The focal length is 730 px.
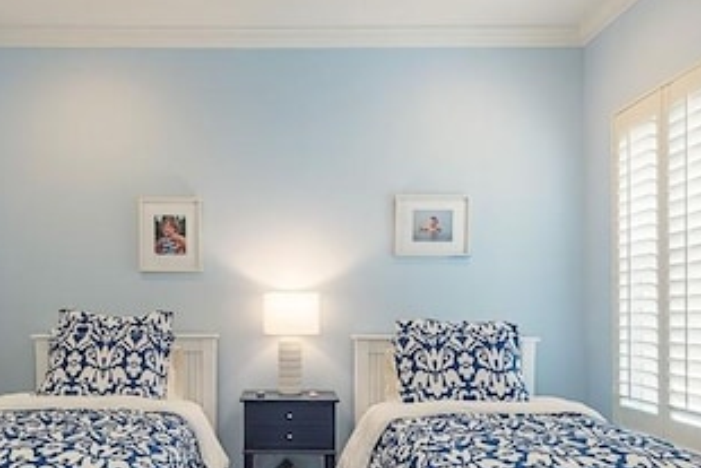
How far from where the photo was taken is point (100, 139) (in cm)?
424

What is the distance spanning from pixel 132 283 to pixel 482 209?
6.92 ft

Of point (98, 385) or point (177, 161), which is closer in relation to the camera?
point (98, 385)

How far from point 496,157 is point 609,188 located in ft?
2.14

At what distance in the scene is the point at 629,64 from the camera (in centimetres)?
399

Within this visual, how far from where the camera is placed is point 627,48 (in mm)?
4025

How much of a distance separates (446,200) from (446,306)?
0.62 meters

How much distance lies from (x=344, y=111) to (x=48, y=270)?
1983mm

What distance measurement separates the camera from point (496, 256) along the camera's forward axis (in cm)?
439

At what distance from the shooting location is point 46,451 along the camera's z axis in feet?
6.92

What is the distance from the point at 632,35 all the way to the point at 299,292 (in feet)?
7.10

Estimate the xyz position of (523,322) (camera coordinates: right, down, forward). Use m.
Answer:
(1.00, 0.53, 4.36)

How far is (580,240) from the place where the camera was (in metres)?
4.45

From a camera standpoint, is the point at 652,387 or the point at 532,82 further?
the point at 532,82

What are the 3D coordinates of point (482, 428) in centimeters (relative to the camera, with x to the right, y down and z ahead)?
(52, 79, 291)

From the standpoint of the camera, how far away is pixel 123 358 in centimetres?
357

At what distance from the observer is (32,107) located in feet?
13.9

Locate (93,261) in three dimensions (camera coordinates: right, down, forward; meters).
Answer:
(-1.52, 0.16, 4.16)

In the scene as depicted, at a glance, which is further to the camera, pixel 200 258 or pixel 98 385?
pixel 200 258

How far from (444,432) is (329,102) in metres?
2.24

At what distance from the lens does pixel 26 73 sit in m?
4.25
